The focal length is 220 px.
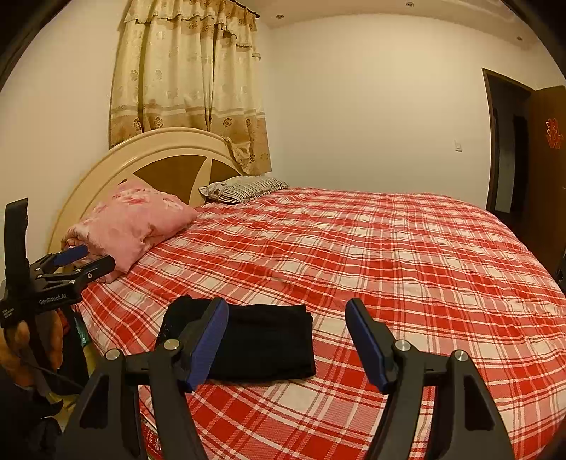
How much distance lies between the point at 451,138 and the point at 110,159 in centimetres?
284.5

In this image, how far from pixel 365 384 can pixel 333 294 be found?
240mm

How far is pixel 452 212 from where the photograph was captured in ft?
3.12

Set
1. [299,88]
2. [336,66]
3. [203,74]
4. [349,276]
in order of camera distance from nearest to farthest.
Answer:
1. [349,276]
2. [203,74]
3. [336,66]
4. [299,88]

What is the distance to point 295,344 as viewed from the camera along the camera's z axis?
0.34 meters

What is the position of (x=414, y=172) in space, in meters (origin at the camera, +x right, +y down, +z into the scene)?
(1.363, -0.750, 1.914)

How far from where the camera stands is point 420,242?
26.18 inches

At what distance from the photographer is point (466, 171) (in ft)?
5.37

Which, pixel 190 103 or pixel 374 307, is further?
pixel 190 103

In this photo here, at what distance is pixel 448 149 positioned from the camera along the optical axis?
5.429 ft

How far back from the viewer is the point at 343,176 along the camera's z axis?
2.25m

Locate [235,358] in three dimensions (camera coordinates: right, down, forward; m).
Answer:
(-0.082, 0.193, 0.319)

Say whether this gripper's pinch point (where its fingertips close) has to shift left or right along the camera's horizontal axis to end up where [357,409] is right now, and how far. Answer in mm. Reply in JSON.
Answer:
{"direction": "right", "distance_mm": 100}

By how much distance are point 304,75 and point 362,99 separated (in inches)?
28.25

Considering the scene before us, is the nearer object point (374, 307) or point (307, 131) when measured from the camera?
point (374, 307)

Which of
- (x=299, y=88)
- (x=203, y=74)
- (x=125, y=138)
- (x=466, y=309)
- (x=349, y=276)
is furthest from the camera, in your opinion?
(x=299, y=88)

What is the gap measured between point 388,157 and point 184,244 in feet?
6.91

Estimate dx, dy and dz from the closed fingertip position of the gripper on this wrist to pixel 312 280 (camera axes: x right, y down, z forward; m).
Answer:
(0.068, 0.057, 0.409)

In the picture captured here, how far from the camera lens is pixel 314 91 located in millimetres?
1978

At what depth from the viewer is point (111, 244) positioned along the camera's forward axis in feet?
1.79

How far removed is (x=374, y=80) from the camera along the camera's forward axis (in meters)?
1.68

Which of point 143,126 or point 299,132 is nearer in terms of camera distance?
point 143,126

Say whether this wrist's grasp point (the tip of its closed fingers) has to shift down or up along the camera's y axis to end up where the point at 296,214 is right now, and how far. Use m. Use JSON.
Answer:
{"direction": "up", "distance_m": 0.170}

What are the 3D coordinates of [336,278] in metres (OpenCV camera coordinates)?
(0.132, 0.090, 0.540)

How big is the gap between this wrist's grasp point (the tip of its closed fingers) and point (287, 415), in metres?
0.23

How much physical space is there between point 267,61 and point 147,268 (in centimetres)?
268.2

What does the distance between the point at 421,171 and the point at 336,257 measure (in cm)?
195.5
